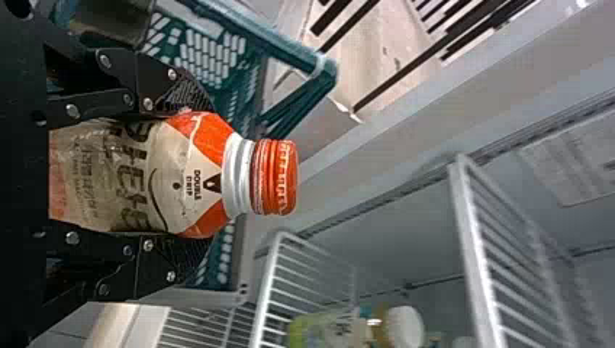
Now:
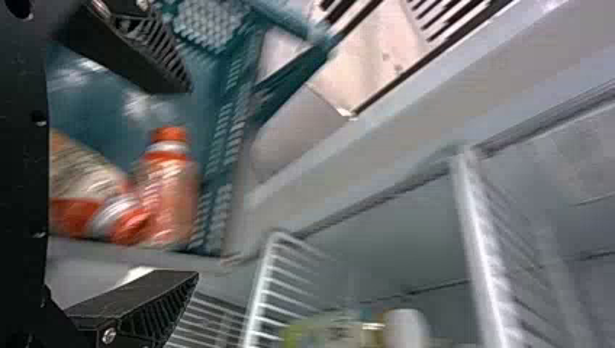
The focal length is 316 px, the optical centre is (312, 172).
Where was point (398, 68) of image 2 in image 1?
[398, 63]
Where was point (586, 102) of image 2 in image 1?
[576, 113]
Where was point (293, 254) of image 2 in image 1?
[297, 252]
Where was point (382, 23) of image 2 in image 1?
[381, 17]
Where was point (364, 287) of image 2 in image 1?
[366, 283]
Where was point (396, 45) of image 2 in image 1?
[396, 39]
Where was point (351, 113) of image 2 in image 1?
[351, 109]
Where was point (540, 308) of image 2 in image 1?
[531, 305]
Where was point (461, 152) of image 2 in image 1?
[459, 160]
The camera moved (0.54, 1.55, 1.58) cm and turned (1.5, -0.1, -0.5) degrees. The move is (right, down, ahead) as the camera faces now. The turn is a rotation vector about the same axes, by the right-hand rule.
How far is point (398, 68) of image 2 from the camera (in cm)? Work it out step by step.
Same point in image 1: (398, 63)
Lens distortion: small
Corrected for the turn = (398, 63) rotated by (-1.5, 0.1, 0.5) degrees = (399, 73)
Shift in y = 73 - 68 = 5 px, too small to triangulate
Depth ≈ 198.8 cm
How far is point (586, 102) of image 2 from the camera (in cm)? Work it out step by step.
Same point in image 1: (576, 113)
Lens distortion: small
Corrected for the turn = (576, 113) rotated by (-1.5, 0.1, 0.5) degrees = (576, 124)
Shift in y = 124 - 102 = 22 px
Pixels from centre = 124 - 172 = -48 px
Depth = (focal length × move down - pixels from centre × move ahead) / shift = (316 × 1.55 - (-48) × 1.58) / 22 = (489.8 - (-75.84)) / 22 = 565.64 / 22 = 25.7 cm
